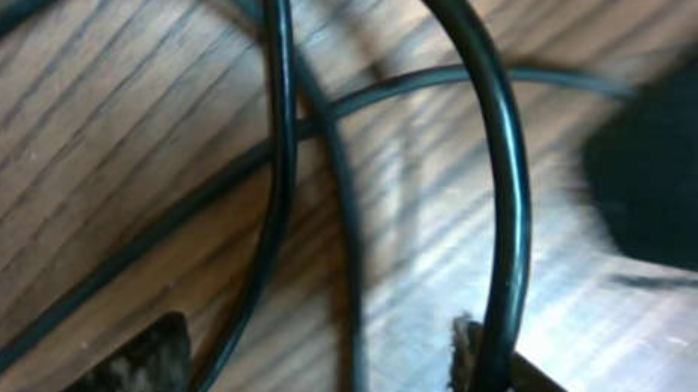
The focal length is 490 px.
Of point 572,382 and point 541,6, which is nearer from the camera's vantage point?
point 541,6

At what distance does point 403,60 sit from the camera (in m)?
0.108

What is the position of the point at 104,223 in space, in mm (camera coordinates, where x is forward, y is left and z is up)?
(104, 53, -6)

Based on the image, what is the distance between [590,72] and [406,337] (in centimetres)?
7.6

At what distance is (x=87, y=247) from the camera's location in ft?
0.343

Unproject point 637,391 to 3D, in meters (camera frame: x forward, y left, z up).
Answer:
(0.134, -0.076, -0.051)

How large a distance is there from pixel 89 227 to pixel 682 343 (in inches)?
5.92

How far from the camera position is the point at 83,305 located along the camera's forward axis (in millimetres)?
107

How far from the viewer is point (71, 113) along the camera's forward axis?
9.9 cm

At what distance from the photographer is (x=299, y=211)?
0.110 metres

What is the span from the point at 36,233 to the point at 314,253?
6.1 centimetres

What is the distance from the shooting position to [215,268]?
0.110m

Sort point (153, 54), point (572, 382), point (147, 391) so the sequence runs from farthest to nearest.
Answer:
point (572, 382), point (153, 54), point (147, 391)

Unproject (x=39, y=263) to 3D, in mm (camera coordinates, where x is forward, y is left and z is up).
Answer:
(104, 67, -15)

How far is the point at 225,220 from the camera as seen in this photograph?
0.108 meters

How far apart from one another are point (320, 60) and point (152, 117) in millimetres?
38

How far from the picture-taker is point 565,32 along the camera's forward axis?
0.368 ft

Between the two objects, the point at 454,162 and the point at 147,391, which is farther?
the point at 454,162

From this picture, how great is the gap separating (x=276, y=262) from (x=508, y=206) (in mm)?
59

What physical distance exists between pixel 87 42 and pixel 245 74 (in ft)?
0.108

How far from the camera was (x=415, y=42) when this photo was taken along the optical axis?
0.107 metres

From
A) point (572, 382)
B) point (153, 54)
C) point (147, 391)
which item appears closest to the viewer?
point (147, 391)

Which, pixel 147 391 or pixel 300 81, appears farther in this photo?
pixel 300 81
